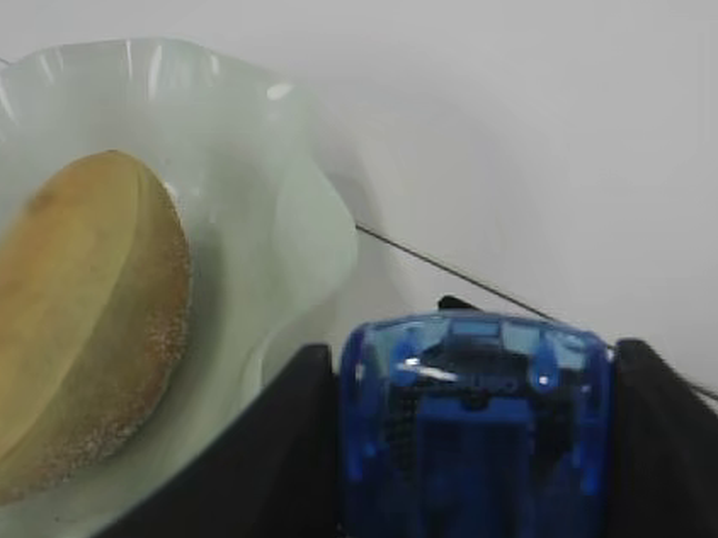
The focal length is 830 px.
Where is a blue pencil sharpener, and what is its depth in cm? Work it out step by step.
Pixel: (477, 414)
Opposite edges: (342, 468), (604, 468)
Apparent size = 604 - 342 = 262 px
Real size: about 3.4 cm
Distance = focal length * real size / apparent size = 830 * 3.4 / 262 = 10.8 cm
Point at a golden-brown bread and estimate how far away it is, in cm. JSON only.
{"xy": [53, 354], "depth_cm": 24.7}
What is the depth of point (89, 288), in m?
0.26
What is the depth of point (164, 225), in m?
0.29
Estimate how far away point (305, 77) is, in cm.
39.5
